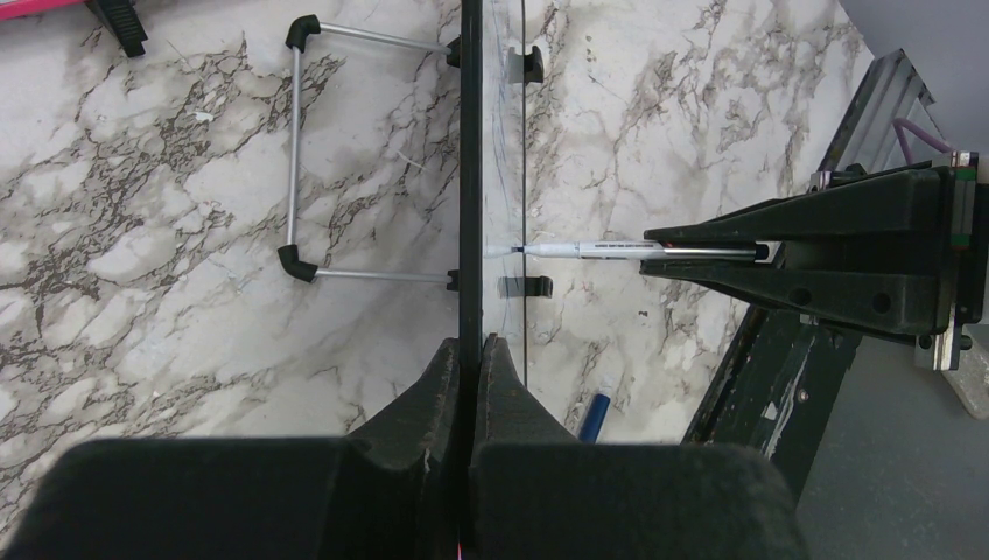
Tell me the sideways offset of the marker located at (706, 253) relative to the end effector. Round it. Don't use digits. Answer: Right eleven centimetres.
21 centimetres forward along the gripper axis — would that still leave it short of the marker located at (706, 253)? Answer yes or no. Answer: No.
